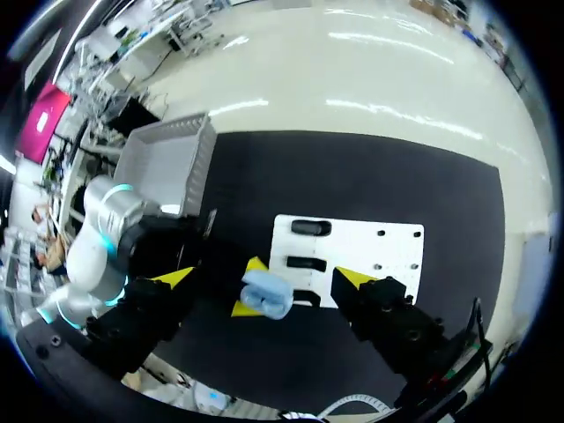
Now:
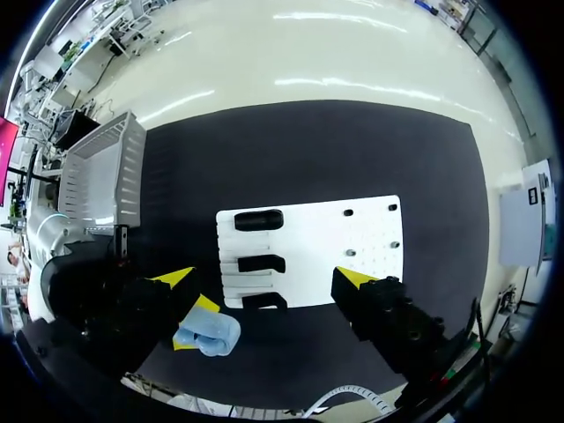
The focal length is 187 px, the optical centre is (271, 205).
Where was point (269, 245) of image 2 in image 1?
[314, 249]
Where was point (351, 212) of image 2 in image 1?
[383, 233]
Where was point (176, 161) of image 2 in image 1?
[244, 166]
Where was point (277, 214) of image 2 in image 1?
[327, 225]
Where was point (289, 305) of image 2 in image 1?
[322, 304]
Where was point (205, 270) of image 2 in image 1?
hidden
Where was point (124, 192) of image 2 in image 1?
[192, 183]
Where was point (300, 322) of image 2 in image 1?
[324, 320]
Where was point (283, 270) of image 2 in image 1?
[323, 271]
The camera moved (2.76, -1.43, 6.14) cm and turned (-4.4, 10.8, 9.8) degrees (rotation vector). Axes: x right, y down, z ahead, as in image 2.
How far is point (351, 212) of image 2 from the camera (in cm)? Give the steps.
Match in image 1: (383, 233)
Lens distortion: too large to triangulate
Estimated depth ≈ 25.7 cm
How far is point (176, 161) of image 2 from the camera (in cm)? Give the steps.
Match in image 1: (244, 166)
Lens distortion: too large to triangulate
Estimated depth ≈ 30.4 cm
